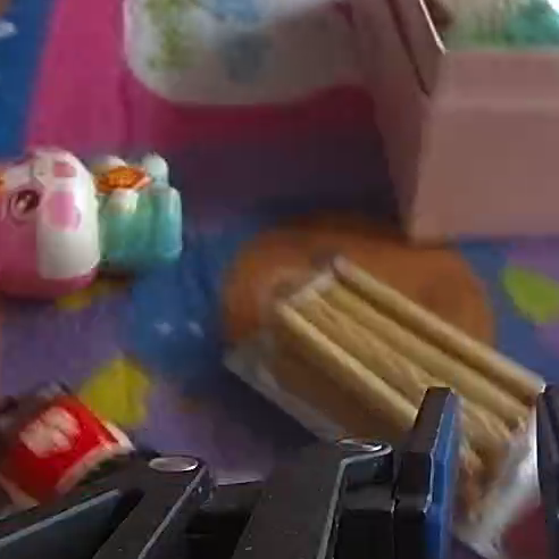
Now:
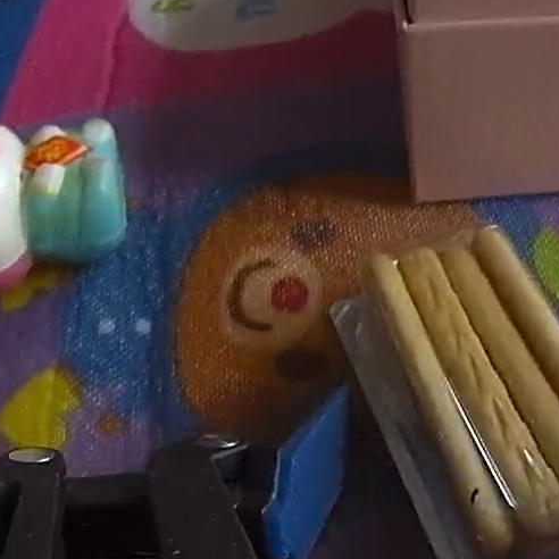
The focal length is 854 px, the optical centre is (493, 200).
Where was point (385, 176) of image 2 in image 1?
[379, 220]
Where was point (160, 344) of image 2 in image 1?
[214, 344]
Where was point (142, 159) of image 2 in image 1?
hidden
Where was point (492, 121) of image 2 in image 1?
[477, 179]
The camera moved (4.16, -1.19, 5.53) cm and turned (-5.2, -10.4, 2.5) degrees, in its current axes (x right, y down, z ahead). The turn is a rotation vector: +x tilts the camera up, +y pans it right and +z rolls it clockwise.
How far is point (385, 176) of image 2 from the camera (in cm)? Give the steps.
Same point in image 1: (379, 220)
Lens distortion: small
Without the rotation = (379, 220) rotated by (5.2, 10.4, -2.5) degrees = (534, 144)
Shift in x = 534 - 385 = 149 px
Pixels from centre = 534 - 493 = 41 px
Depth = (focal length · move right - pixels from centre · move ahead) / shift = (854 · 4.16 - 41 · 5.53) / 149 = (3552.64 - 226.73) / 149 = 3325.91 / 149 = 22.3 cm
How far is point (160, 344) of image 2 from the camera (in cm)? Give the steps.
Same point in image 1: (214, 344)
Lens distortion: too large to triangulate
Estimated depth ≈ 17.9 cm
